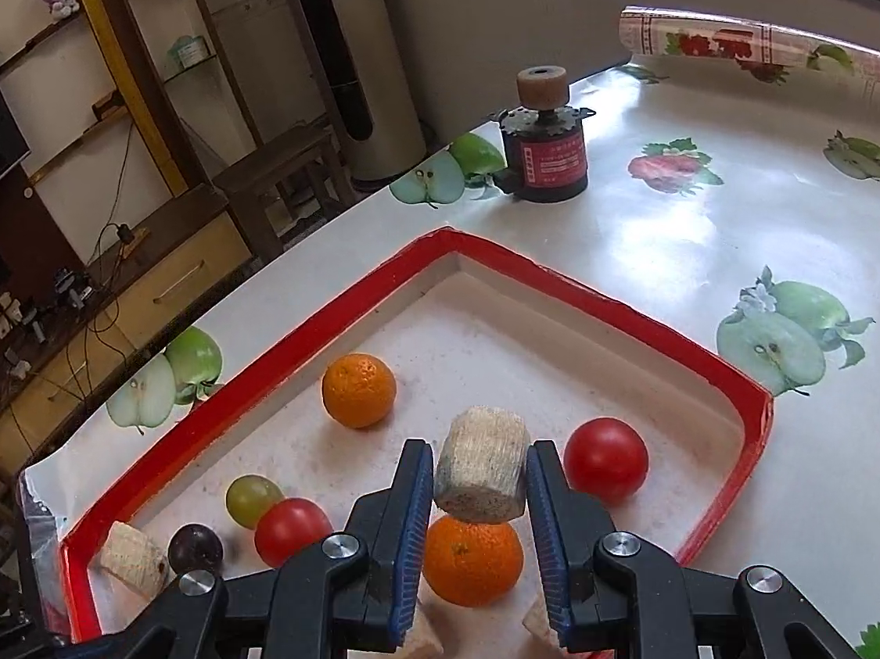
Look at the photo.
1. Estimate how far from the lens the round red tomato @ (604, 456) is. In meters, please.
0.165 meters.
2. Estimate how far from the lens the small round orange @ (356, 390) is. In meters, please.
0.211 meters.
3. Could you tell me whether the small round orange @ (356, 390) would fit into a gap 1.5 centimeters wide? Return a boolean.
false
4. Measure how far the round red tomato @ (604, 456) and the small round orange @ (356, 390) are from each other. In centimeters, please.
It comes to 11.1 centimeters.
